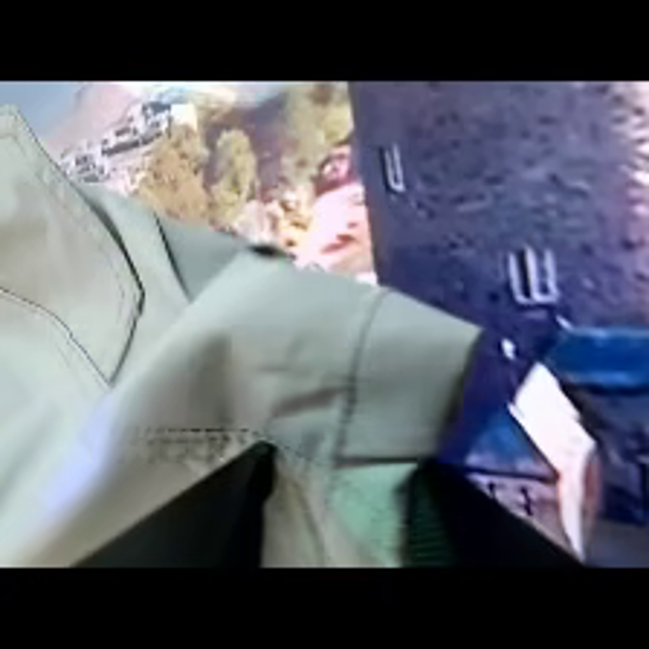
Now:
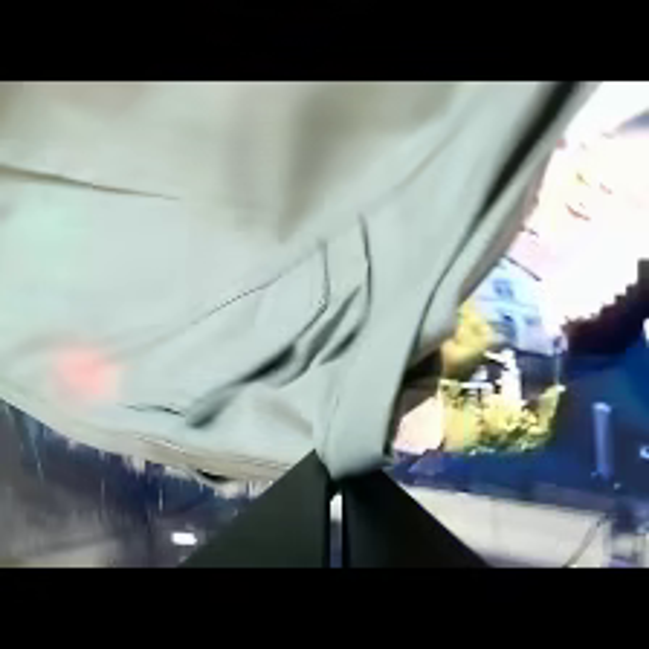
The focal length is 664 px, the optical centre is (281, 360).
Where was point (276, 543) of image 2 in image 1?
on the gripper
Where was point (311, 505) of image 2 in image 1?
on the gripper
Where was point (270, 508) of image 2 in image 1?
on the gripper
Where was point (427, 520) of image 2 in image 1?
on the gripper
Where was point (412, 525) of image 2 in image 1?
on the gripper
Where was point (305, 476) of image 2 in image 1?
on the gripper
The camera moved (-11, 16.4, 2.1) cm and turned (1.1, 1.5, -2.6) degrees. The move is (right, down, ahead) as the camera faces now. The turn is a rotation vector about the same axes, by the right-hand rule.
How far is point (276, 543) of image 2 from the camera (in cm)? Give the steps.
Same point in image 1: it moves with the camera, so can't triangulate
Depth by eye ~ 11.1 cm
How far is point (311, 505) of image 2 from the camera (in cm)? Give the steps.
Same point in image 1: it moves with the camera, so can't triangulate
Depth by eye ~ 12.6 cm
